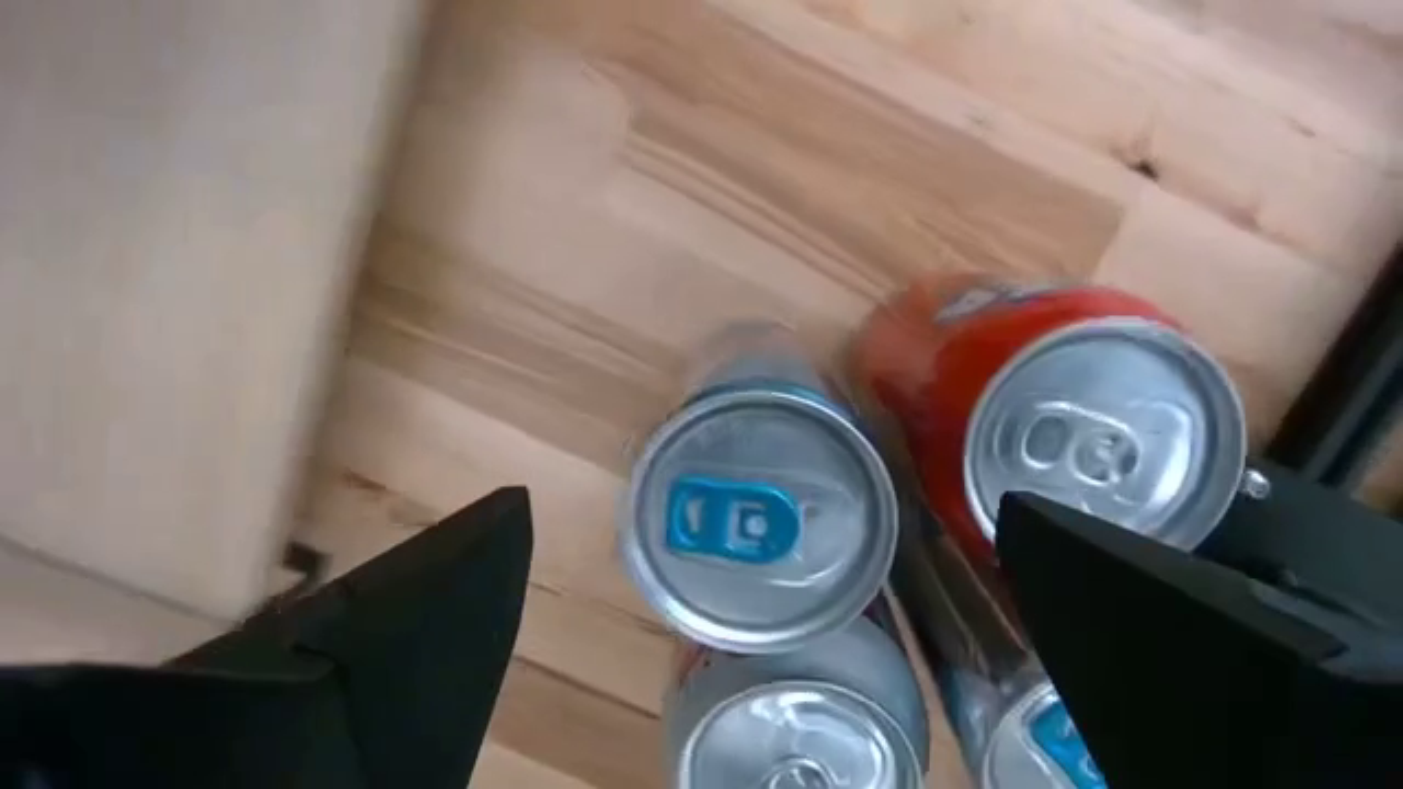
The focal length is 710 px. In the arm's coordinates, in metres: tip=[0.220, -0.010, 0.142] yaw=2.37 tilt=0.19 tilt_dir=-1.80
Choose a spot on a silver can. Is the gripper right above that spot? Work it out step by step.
Silver can: pixel (757, 522)
Spot straight below the gripper: (784, 466)
Error right in the picture ~ -0.004 m
Error up in the picture ~ -0.010 m
Picture right, in the arm's axes = (cos(yaw), sin(yaw)) = (cos(2.37), sin(2.37)) = (-0.717, 0.697)
Picture up, in the arm's axes = (-sin(yaw), cos(yaw)) = (-0.697, -0.717)
Move = error right * picture right + error up * picture up = -0.004 * (-0.717, 0.697) + (-0.010) * (-0.697, -0.717) = (0.010, 0.004) m
New position = tip + move = (0.220, -0.010) + (0.010, 0.004) = (0.230, -0.006) m
Length of the move = sqrt(0.010**2 + 0.004**2) = 0.011 m
Lined up (within 0.02 m)? 0.011 < 0.02, so yes
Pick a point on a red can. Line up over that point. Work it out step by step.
Red can: pixel (1055, 395)
Spot straight below the gripper: (784, 466)
Error right in the picture ~ 0.053 m
Error up in the picture ~ 0.013 m
Picture right, in the arm's axes = (cos(yaw), sin(yaw)) = (cos(2.37), sin(2.37)) = (-0.717, 0.697)
Picture up, in the arm's axes = (-sin(yaw), cos(yaw)) = (-0.697, -0.717)
Move = error right * picture right + error up * picture up = 0.053 * (-0.717, 0.697) + 0.013 * (-0.697, -0.717) = (-0.047, 0.028) m
New position = tip + move = (0.220, -0.010) + (-0.047, 0.028) = (0.173, 0.018) m
Length of the move = sqrt((-0.047)**2 + 0.028**2) = 0.055 m
Lined up already (within 0.02 m)? 0.055 >= 0.02, so no
